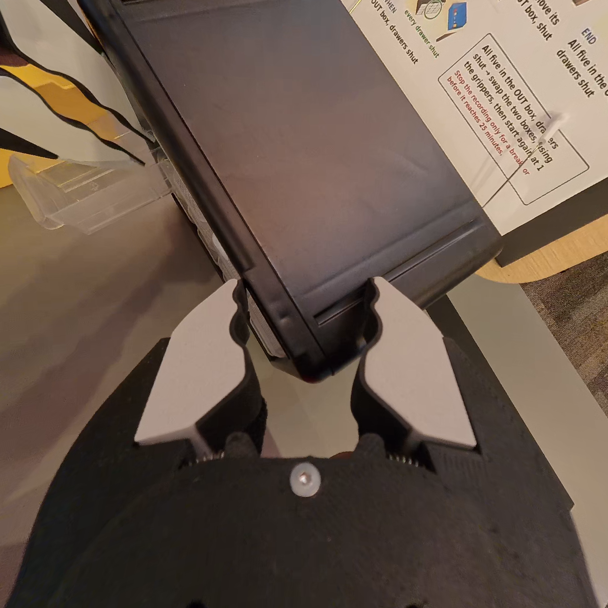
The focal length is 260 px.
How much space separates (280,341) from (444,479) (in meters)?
0.087

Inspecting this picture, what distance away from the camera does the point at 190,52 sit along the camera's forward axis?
0.483 ft

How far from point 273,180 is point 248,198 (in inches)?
0.73

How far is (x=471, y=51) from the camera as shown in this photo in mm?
199

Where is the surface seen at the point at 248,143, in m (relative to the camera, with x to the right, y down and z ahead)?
(-0.031, -0.090, 0.143)

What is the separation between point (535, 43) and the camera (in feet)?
0.601

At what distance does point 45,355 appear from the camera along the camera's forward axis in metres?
0.284

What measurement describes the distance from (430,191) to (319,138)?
77mm

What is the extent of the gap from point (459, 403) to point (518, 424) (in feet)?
0.043

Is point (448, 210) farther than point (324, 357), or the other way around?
point (448, 210)

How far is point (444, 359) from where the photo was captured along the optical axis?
81 mm

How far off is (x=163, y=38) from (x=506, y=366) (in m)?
0.536

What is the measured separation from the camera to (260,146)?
0.473ft

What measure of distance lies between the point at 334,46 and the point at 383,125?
0.065m

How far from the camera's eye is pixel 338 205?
0.483 ft

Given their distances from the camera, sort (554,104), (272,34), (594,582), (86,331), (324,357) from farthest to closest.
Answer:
(594,582) > (86,331) > (554,104) > (272,34) > (324,357)

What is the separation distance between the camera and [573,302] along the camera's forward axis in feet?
4.560

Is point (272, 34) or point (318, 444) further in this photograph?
point (318, 444)

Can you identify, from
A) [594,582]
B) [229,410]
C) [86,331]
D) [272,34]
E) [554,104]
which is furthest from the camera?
[594,582]

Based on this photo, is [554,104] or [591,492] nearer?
[554,104]

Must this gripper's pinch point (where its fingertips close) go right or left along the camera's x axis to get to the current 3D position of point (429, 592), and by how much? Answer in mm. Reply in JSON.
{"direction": "right", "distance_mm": 18}

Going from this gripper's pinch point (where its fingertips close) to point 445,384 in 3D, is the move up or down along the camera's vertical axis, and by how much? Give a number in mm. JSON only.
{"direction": "down", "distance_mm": 33}

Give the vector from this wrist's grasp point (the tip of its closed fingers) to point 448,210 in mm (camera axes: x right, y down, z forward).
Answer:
(92, -50, 20)

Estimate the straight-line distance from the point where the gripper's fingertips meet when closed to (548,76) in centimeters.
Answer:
23.7

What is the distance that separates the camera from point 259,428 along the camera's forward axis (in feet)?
1.027

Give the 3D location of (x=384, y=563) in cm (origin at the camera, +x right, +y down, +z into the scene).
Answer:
(1.3, 4.0, 4.0)

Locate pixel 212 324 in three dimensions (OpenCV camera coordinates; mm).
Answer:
(-34, 8, 94)
